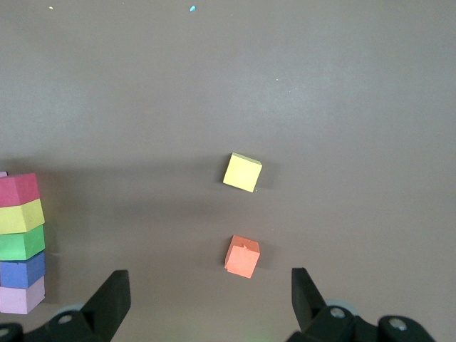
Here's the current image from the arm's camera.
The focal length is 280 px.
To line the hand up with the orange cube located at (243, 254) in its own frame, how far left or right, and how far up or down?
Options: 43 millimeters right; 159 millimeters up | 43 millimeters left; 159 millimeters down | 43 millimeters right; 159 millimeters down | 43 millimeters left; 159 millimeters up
43 millimeters right; 159 millimeters down

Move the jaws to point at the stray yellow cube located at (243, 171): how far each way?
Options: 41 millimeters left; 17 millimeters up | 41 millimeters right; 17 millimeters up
41 millimeters right; 17 millimeters up

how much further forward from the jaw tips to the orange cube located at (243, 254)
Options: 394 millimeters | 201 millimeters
394 millimeters

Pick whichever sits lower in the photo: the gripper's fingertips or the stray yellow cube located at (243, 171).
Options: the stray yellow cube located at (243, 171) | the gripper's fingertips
the gripper's fingertips

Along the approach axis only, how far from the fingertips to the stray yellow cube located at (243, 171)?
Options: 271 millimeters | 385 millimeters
385 millimeters

